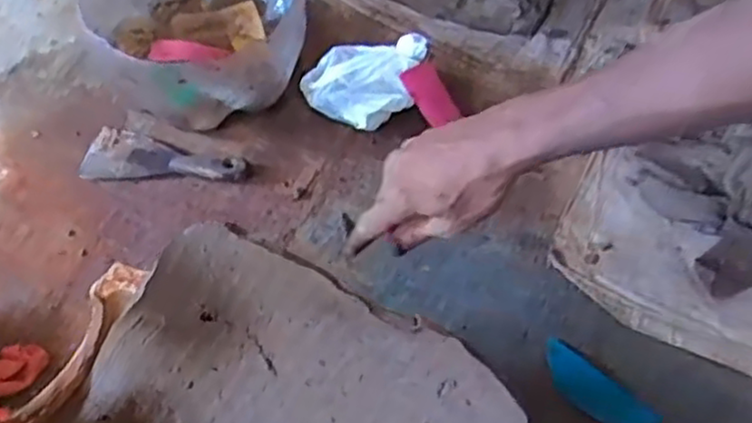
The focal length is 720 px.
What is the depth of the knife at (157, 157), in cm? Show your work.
Edge pixels: (81, 162), (247, 163)
True size parallel to the image plane ≈ 18.6 cm
Apparent size = √((247 − 81)² + (163 − 162)²) = 166 px
Distance from the camera = focal length × true size / apparent size = 720 × 18.6 / 166 = 80.7 cm
